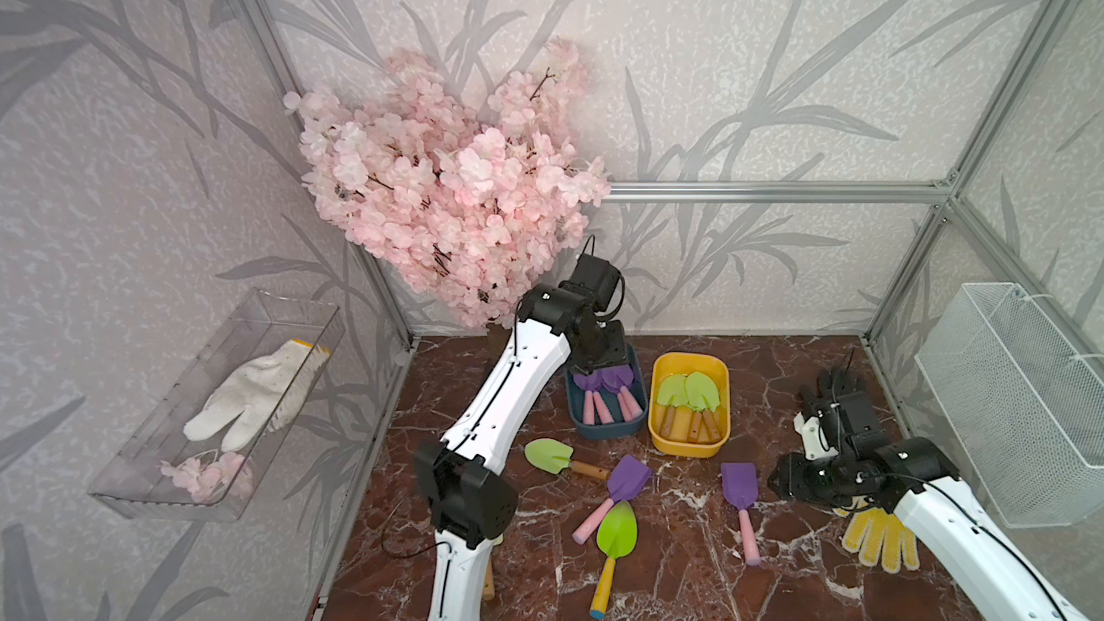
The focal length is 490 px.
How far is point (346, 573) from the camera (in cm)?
86.6
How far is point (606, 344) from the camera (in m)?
0.738
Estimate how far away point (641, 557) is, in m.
0.883
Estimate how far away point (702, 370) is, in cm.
113.1
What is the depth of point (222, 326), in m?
0.700
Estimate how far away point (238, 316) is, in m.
0.731
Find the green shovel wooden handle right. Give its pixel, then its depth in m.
(708, 388), 1.112 m
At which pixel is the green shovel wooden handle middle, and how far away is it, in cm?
(692, 383), 111.8 cm
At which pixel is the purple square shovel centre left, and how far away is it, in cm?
(592, 384), 111.4 cm
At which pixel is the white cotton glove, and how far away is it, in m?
(266, 389), 0.711 m
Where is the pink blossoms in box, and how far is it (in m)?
(232, 477), 0.569 m
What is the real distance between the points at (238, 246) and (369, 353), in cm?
40.5
